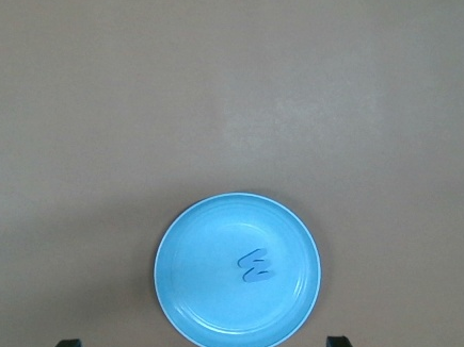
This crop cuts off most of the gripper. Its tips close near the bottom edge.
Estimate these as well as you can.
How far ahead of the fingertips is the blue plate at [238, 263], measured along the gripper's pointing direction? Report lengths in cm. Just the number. 33.6
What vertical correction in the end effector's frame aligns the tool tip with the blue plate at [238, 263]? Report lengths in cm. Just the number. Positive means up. -6.5
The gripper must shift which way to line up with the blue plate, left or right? right
